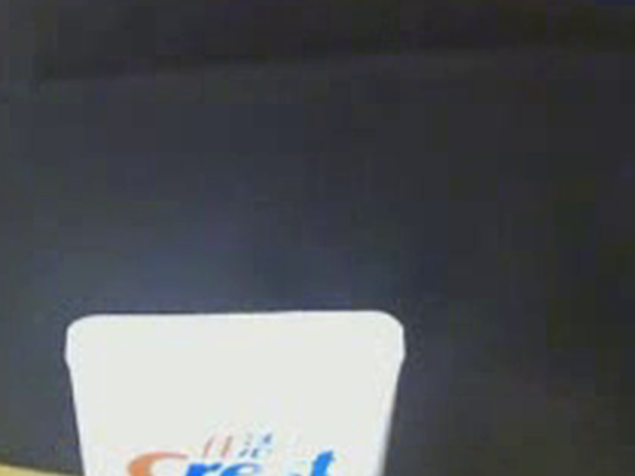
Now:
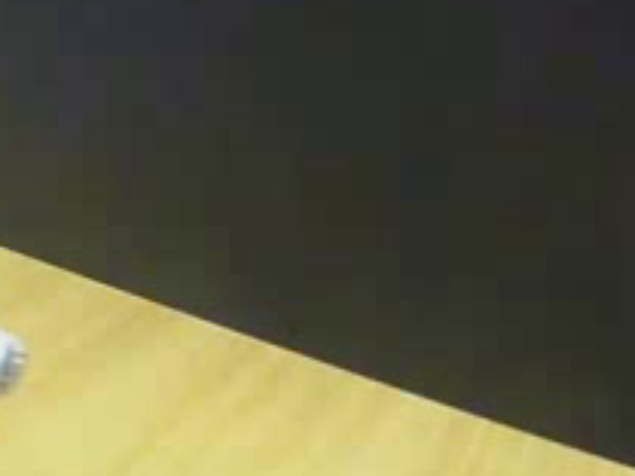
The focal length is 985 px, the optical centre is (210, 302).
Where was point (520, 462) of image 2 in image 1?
out of view
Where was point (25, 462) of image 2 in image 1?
out of view
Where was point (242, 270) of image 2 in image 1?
[439, 464]
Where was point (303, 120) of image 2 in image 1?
[462, 312]
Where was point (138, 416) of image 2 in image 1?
out of view
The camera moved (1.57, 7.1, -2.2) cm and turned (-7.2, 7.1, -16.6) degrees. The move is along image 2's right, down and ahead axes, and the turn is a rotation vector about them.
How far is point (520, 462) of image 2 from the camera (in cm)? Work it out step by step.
In image 1: out of view, so can't triangulate
Depth by eye ≈ 44.9 cm
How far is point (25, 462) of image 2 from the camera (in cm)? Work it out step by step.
In image 1: out of view, so can't triangulate
Depth by eye ≈ 42.6 cm
